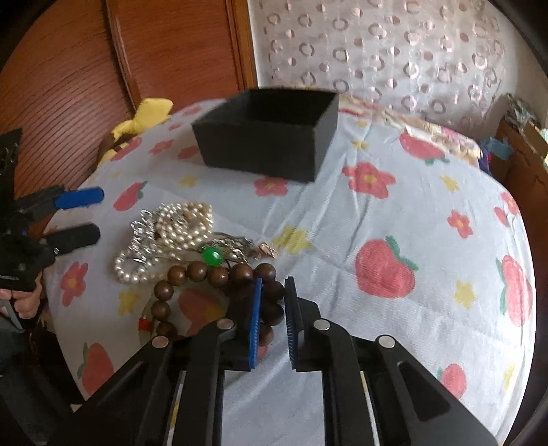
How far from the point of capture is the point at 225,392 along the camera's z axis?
0.307 ft

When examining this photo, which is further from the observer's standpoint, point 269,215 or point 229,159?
point 229,159

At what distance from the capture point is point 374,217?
16.1 centimetres

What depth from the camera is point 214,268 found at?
128mm

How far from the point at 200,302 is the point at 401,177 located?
8.73 inches

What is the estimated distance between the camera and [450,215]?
0.15 meters

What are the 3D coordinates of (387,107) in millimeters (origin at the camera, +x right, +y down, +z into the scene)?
(1049, -1130, 1481)

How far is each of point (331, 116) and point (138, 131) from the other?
2.211 feet

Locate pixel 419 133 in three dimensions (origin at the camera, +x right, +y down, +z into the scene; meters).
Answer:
(0.740, -0.496, 0.792)

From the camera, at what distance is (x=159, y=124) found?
370 millimetres

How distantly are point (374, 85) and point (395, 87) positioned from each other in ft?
0.63

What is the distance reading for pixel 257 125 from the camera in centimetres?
15.9

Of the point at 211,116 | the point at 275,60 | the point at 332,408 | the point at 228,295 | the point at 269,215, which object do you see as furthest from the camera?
the point at 275,60

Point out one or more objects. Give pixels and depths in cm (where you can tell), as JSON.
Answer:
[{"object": "wooden wardrobe", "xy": [103, 68]}, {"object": "open black box", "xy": [270, 131], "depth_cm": 16.0}, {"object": "pearl necklace", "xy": [171, 233]}, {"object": "brown wooden bead bracelet", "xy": [212, 274]}, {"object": "green stone", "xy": [212, 257], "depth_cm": 13.2}]

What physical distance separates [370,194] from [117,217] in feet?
0.88

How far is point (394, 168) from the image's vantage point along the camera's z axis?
20.0 cm

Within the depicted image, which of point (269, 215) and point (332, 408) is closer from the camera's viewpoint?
point (332, 408)

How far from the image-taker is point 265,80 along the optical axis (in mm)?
1850
